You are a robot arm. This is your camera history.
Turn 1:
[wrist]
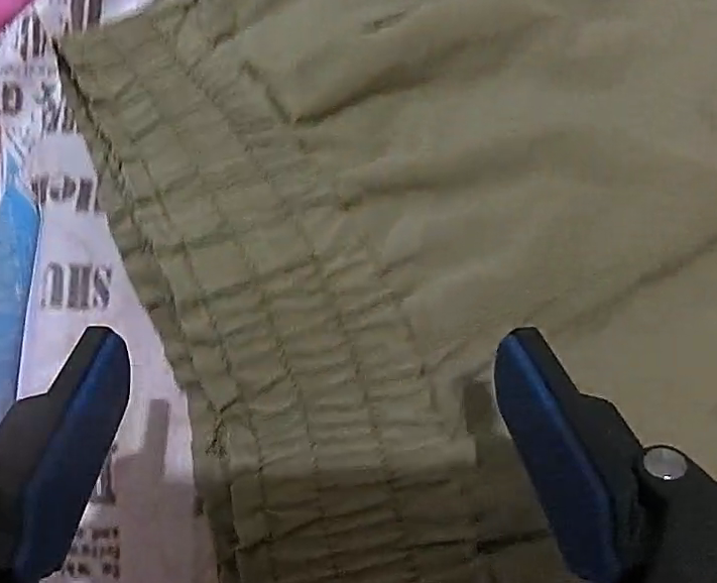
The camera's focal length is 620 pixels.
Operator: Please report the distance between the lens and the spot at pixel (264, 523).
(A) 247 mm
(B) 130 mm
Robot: B
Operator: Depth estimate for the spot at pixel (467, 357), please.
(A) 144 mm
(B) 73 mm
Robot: A
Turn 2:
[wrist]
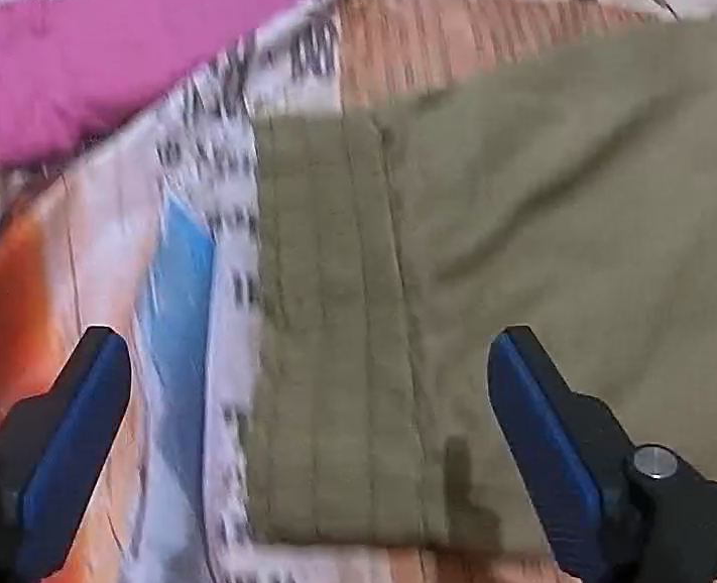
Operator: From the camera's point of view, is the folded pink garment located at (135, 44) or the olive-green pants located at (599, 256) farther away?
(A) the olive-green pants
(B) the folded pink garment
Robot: B
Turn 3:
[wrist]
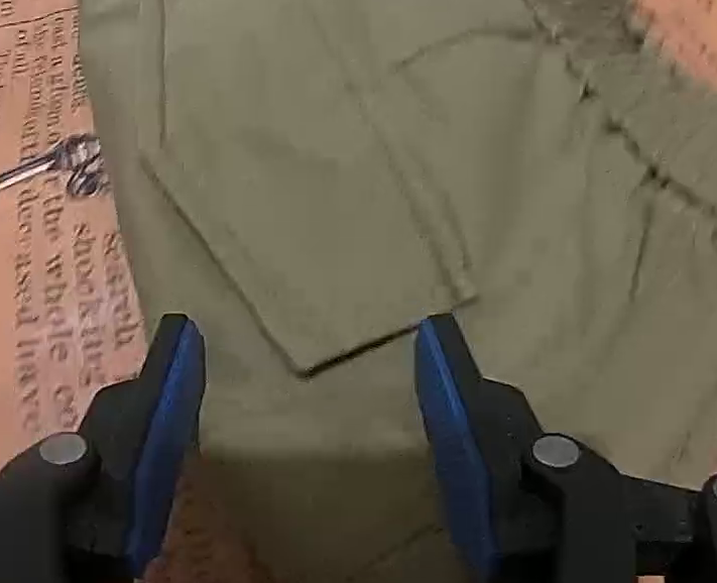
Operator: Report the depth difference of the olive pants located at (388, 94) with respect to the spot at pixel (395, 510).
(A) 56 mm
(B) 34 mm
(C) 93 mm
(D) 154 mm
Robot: B
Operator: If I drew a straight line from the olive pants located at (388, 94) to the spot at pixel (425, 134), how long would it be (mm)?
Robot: 14 mm
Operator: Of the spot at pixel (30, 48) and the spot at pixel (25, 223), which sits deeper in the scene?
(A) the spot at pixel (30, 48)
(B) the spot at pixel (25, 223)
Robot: A
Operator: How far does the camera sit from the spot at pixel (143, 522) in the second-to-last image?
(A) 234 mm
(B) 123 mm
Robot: A
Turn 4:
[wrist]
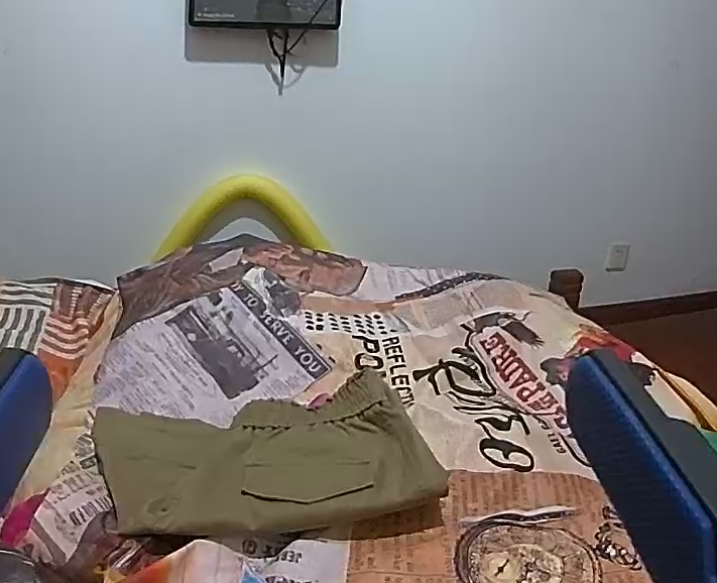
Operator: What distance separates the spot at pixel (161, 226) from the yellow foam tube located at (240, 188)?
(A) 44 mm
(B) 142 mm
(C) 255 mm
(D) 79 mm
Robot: C
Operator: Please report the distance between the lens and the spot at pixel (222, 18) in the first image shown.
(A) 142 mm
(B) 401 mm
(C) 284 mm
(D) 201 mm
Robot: D
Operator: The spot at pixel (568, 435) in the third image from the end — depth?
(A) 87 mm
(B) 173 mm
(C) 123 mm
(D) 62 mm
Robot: A
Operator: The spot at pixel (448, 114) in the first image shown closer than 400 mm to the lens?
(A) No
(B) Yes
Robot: B
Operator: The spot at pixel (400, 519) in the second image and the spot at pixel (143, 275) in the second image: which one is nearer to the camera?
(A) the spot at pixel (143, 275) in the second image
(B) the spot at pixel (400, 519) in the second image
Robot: B
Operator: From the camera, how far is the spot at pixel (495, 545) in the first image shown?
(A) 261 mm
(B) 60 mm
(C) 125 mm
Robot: C
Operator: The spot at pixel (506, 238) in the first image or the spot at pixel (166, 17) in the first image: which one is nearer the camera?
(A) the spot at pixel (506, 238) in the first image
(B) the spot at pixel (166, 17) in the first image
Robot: A
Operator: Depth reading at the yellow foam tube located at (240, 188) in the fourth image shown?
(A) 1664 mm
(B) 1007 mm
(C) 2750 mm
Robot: A
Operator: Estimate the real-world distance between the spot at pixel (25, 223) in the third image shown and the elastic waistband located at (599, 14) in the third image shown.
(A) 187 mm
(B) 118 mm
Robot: A
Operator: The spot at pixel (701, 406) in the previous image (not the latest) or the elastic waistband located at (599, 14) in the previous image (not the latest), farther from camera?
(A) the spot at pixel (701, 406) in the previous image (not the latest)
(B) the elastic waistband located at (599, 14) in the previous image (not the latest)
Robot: B
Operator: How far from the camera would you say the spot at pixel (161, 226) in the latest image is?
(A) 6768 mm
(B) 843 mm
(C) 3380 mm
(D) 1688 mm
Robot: D
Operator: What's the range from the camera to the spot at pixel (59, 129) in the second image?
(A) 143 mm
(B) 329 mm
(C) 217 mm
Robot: B
